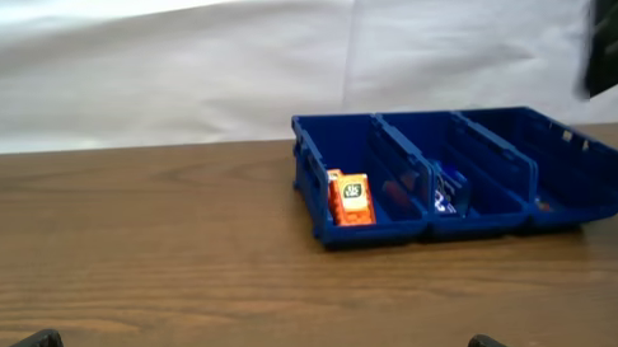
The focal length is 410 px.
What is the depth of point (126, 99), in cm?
56.6
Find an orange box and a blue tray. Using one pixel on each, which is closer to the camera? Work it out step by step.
Orange box: at (350, 193), depth ≈ 40.0 cm
Blue tray: at (548, 178), depth ≈ 46.7 cm
Comparison: 40.0 < 46.7
Answer: orange box
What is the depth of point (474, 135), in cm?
44.8
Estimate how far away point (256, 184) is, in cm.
50.7
